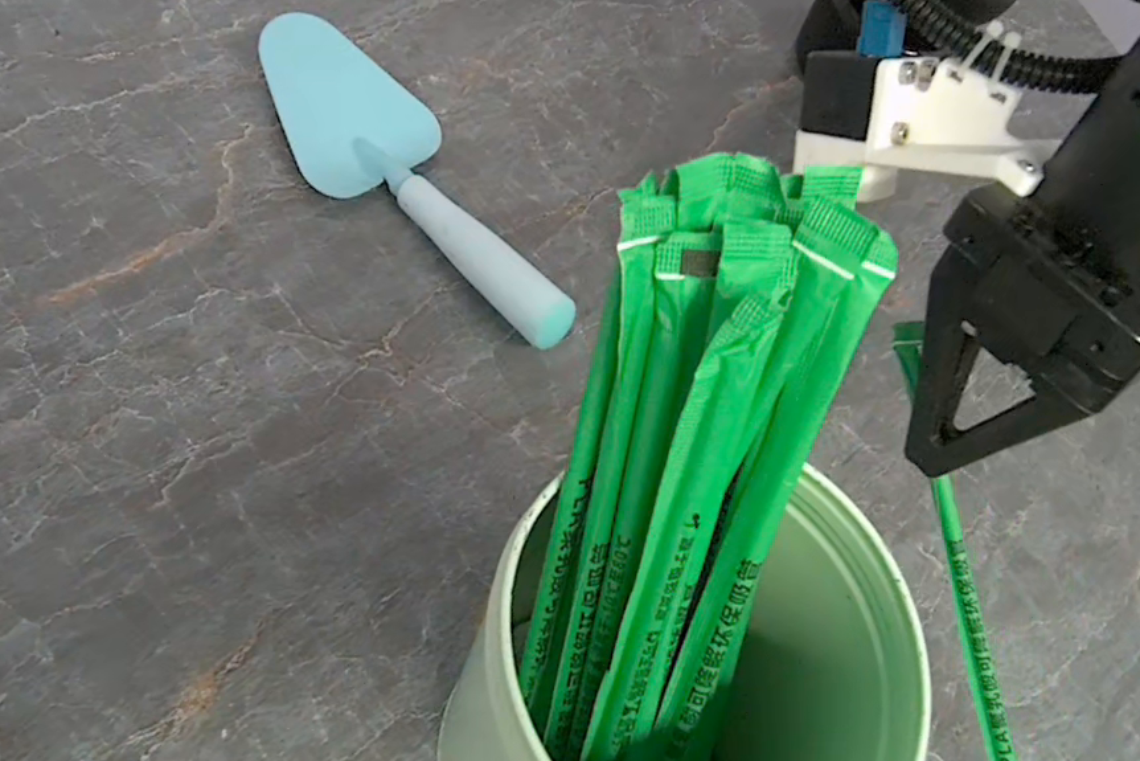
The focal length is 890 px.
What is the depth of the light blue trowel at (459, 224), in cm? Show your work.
Physical size ≈ 19.5 cm
Opposite edges: (260, 50), (572, 323)
Size in pixels = √((572 - 260)² + (323 - 50)²) = 415 px
Distance = focal length × physical size / size in pixels = 890 × 19.5 / 415 = 41.8 cm
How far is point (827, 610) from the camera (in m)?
0.238
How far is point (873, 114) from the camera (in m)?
0.270
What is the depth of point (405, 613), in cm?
34.7
